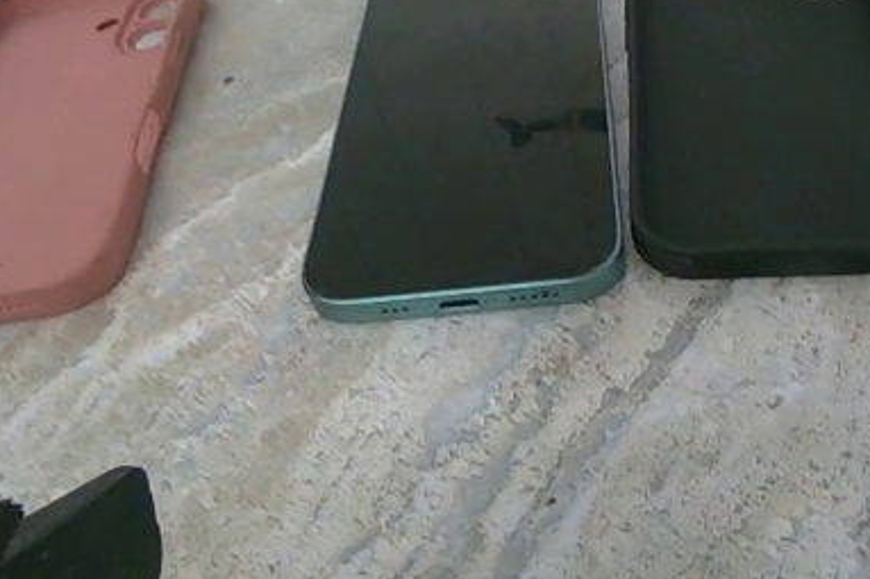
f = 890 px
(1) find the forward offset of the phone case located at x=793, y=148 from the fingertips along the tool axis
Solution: Roughly 12.6 cm.
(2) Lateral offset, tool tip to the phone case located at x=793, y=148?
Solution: Estimate: 5.0 cm to the right.
